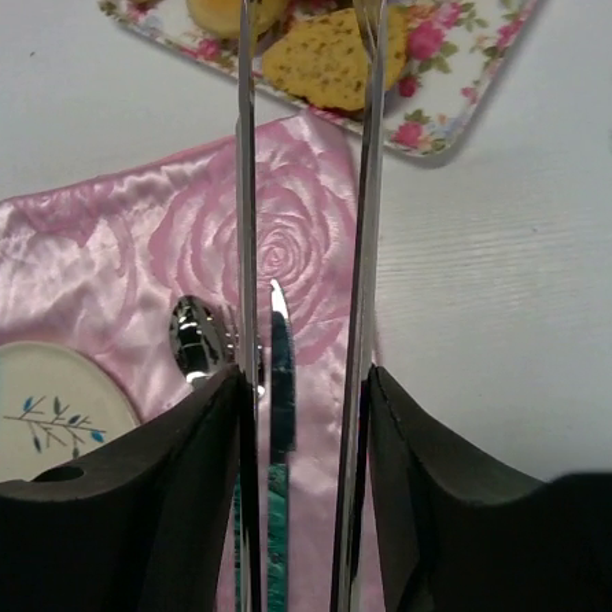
Operator: how far to the floral tray @ (x=463, y=22) from the fingertips
Reply in plain English.
Robot: That's about 28.5 cm.
Operator: Compute the lateral displacement of the plate @ (x=30, y=406) from the center of the fingertips. Reply in plain English.
Robot: It's 21.5 cm left.
Operator: How far away is the bread @ (x=317, y=63) from the hand's fingertips? Reply in plain English.
Robot: approx 25.4 cm
Operator: how far is the plate @ (x=30, y=406) in front of gripper along the direction its pointing
Reply in plain English.
Robot: 11.6 cm in the pointing direction.
